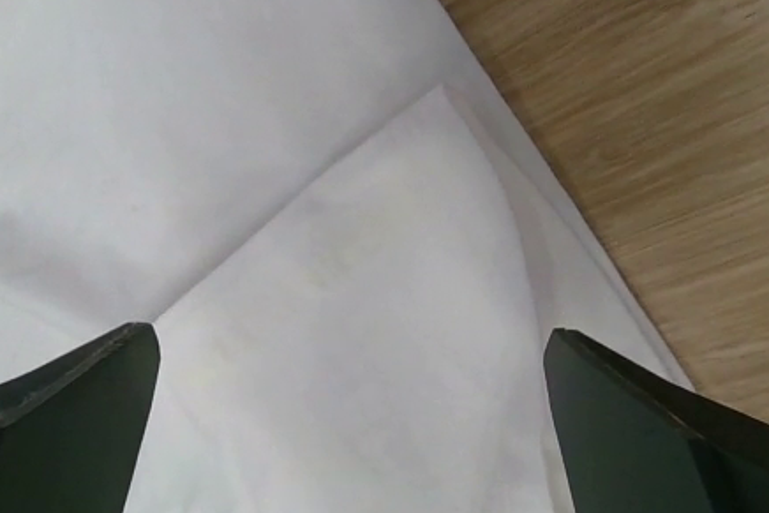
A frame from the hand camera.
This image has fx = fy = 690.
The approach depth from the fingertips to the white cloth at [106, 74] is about 111mm.
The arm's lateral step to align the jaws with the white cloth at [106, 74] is 82mm to the left.
